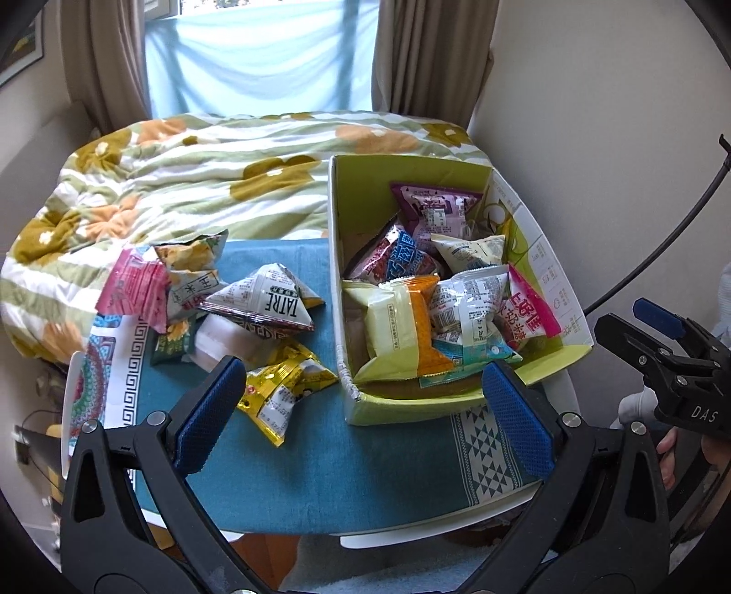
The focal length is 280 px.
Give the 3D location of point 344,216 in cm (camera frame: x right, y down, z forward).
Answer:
(-2.9, -9.9, 42.7)

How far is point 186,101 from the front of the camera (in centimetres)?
106.5

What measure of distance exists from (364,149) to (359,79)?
2.063 feet

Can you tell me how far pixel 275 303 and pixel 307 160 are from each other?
0.760 meters

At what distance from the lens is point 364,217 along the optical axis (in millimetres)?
436

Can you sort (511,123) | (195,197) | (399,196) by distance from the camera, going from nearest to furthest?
(399,196) < (195,197) < (511,123)

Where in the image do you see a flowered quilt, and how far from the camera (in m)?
(182, 182), 0.828 m

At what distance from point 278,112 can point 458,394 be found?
1.530 metres

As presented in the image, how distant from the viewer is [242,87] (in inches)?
43.59

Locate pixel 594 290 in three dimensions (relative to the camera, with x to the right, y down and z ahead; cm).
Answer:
(68.0, 3.0, 62.2)

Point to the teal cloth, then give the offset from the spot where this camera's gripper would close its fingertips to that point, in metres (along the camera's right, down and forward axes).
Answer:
(329, 465), offset (-0.037, 0.171, 0.131)

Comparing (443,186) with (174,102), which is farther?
(174,102)

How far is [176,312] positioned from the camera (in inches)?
12.80

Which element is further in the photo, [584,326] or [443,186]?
[443,186]

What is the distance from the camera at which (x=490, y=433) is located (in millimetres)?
288

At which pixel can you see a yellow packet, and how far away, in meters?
[283,392], 0.262 meters

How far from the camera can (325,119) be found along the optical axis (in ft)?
3.615

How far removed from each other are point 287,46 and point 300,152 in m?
0.725

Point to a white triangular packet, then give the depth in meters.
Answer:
[270, 301], 0.284 meters

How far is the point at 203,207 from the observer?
2.465 ft

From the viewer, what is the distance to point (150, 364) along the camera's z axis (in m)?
0.298
